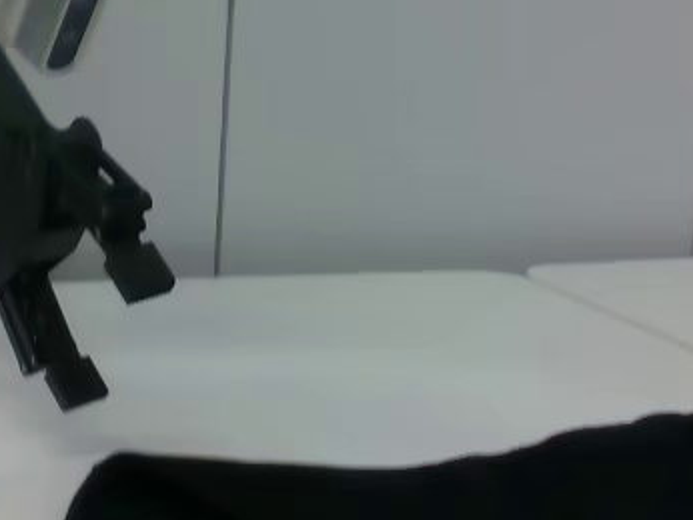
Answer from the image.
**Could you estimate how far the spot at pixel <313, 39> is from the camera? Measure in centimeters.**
83.9

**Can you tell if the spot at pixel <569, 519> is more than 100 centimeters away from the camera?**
no

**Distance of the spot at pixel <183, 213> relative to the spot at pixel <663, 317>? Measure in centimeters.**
32.4

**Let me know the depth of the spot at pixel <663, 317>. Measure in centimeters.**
79.8

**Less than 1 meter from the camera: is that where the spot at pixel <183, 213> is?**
yes

